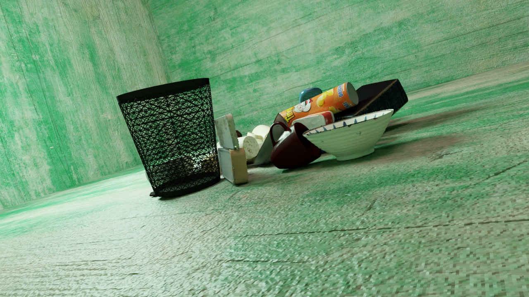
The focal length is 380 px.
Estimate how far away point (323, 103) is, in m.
0.970
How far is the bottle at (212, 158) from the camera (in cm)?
109.6
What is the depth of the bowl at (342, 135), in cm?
73.8
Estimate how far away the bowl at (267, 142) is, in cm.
97.4
